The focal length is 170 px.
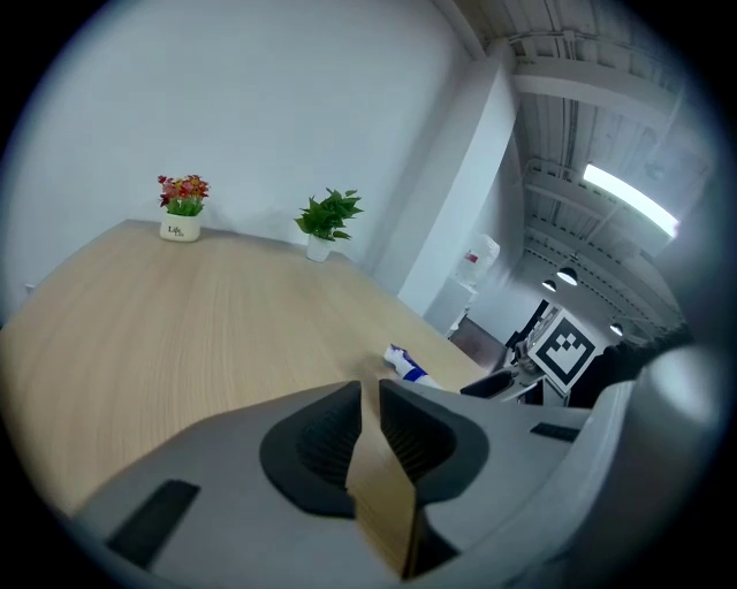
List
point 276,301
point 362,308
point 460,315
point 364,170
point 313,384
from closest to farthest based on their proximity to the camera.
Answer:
point 313,384, point 276,301, point 362,308, point 364,170, point 460,315

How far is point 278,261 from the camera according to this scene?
0.548 m

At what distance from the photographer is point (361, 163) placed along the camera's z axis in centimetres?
81.0

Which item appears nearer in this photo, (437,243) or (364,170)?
(364,170)

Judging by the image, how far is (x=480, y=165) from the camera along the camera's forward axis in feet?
3.147

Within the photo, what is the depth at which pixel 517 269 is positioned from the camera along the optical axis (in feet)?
13.904

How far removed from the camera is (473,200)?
1.127 metres

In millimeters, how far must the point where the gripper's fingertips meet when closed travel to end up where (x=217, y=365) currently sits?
226

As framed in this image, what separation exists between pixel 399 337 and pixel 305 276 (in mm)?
344

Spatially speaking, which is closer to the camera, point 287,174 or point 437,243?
point 287,174

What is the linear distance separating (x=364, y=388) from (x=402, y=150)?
1.234m

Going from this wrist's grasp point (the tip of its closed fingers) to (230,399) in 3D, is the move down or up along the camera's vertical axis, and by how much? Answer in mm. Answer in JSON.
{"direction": "down", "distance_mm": 70}

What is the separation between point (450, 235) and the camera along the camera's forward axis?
116.7 cm

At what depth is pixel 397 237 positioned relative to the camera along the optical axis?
1171mm

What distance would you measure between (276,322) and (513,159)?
11.327ft

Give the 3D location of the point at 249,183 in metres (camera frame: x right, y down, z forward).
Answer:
(-0.513, -0.460, 0.563)

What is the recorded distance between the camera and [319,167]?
2.312ft

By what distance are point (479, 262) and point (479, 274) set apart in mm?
121

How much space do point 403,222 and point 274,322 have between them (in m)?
1.079

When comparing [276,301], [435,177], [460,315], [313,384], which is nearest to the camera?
[313,384]

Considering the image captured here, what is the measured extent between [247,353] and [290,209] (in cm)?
74.3

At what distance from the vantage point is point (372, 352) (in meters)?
0.346

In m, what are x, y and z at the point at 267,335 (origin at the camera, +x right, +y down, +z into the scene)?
(-0.178, 0.072, 0.265)

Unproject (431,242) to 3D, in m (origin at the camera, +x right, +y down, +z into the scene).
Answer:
(0.381, -0.332, 1.067)

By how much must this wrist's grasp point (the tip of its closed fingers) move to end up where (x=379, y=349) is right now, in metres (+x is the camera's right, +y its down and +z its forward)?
(0.007, 0.068, 0.255)

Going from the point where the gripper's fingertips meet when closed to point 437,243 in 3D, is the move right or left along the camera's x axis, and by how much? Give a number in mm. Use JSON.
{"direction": "right", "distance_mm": 432}

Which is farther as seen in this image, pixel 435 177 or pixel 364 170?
pixel 435 177
